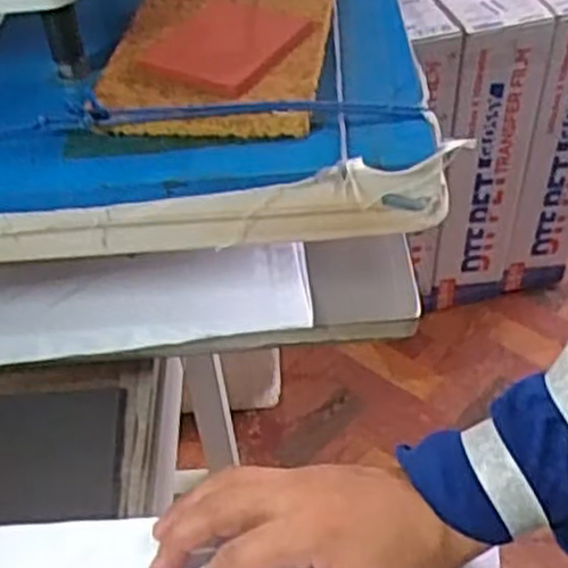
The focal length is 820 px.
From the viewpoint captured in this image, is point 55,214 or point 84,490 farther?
point 84,490

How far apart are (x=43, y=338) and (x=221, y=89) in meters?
0.220

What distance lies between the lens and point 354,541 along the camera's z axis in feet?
1.282

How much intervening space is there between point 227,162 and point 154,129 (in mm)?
56

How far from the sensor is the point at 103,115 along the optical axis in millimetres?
503

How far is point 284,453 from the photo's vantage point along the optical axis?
5.262ft

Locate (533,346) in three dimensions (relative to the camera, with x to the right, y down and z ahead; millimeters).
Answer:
(536, 135, 1786)

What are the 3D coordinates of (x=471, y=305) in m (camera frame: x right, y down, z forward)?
(0.423, 0.049, 1.870)

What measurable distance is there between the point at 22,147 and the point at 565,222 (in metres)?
1.472

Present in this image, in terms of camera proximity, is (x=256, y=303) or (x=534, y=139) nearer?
(x=256, y=303)

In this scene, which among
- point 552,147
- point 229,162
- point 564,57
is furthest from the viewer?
point 552,147

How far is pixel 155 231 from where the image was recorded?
50.2cm

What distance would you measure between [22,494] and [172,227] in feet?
0.805

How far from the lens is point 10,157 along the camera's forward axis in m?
0.506

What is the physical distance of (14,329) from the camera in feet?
1.929

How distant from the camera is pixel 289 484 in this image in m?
0.418

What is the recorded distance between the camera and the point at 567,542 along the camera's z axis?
1.354ft

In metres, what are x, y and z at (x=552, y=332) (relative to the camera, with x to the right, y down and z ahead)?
(0.590, 0.108, 1.826)

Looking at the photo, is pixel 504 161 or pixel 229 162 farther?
pixel 504 161

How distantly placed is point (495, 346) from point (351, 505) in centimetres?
142.3

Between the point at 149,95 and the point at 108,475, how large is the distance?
271 millimetres

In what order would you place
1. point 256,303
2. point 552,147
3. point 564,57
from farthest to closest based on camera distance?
point 552,147
point 564,57
point 256,303

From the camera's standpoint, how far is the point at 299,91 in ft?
1.688
